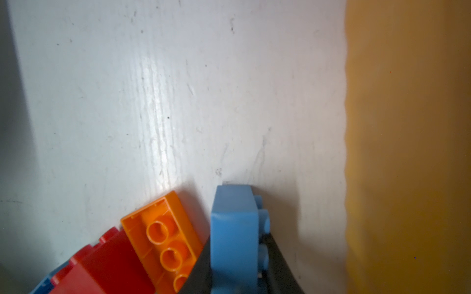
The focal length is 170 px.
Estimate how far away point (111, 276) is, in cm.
8.2
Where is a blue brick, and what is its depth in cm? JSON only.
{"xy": [239, 221], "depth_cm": 6.6}
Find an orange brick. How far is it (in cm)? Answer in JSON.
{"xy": [157, 227], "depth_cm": 9.5}
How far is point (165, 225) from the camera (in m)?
0.092
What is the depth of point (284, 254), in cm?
9.8
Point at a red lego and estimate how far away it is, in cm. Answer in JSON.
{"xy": [103, 270], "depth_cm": 8.1}
